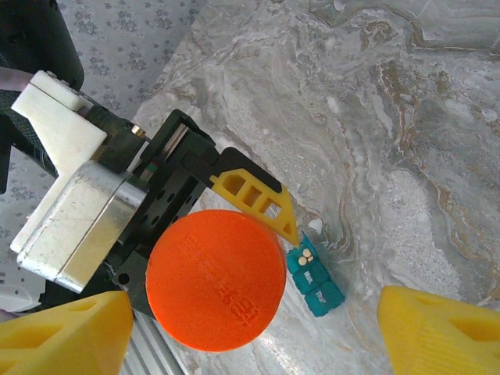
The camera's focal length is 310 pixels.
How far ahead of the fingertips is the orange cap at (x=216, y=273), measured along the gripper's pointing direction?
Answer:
1.4 centimetres
